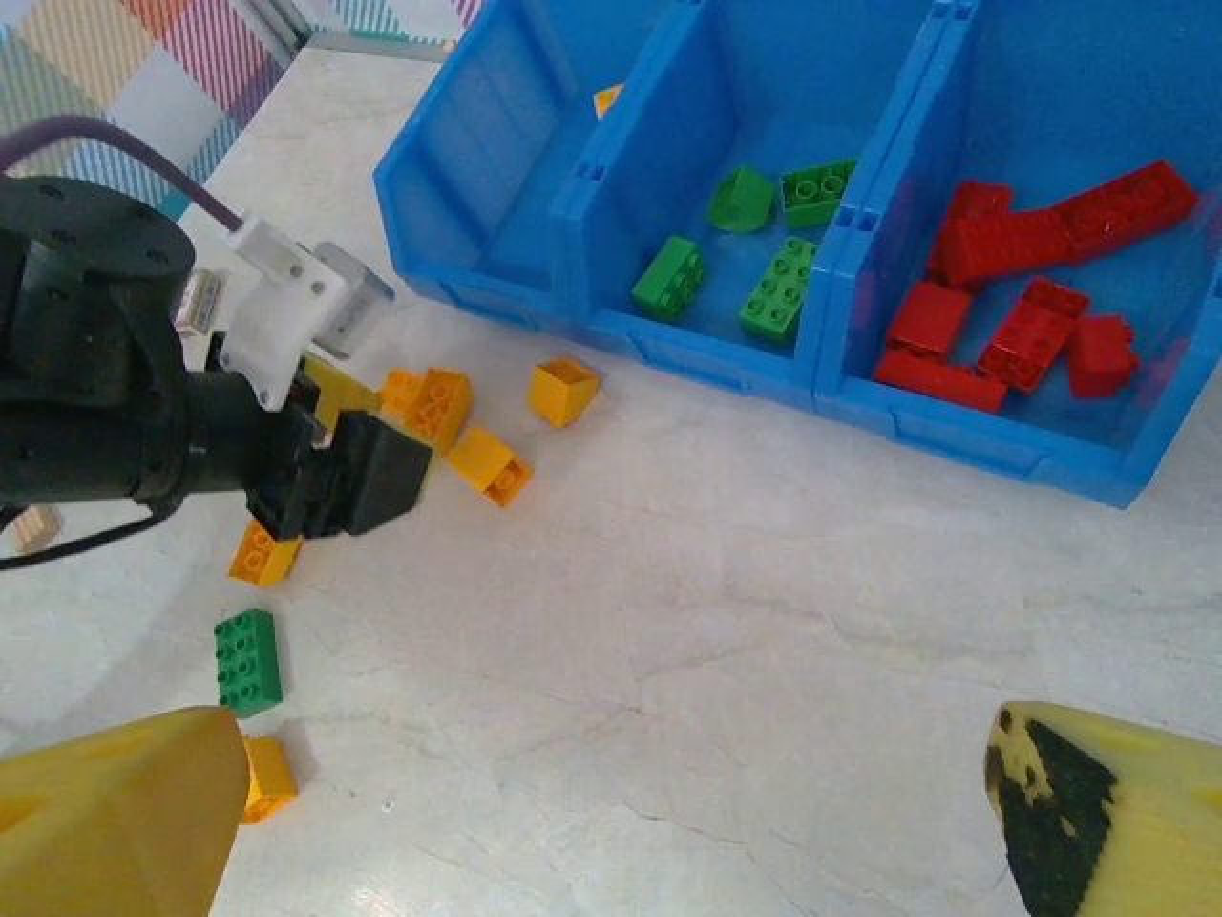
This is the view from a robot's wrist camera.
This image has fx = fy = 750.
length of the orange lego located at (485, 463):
4.7 centimetres.
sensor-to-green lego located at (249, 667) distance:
47.6 centimetres.
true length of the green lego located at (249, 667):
6.4 centimetres.
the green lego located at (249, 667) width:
3.8 centimetres.
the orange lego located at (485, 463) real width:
3.3 centimetres.
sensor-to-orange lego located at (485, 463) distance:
46.8 centimetres.
